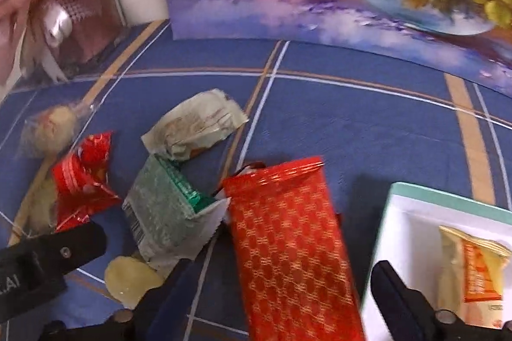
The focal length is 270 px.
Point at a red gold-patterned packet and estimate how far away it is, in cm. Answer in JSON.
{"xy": [295, 272], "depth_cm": 12.5}
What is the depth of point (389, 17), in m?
0.228
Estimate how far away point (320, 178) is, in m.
0.153
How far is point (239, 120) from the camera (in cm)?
20.2
